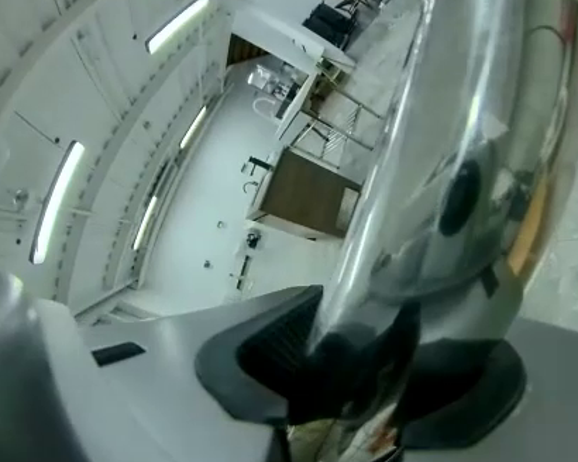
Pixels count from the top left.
What's the camera's distance to point (378, 20)? Measure in m.

About 2.18 m.

From this vantage point, how far off is point (402, 26)? Measure in m.

About 1.80 m.

How far is point (320, 228) from where the picture was taken? Measure in m.

About 1.53 m.

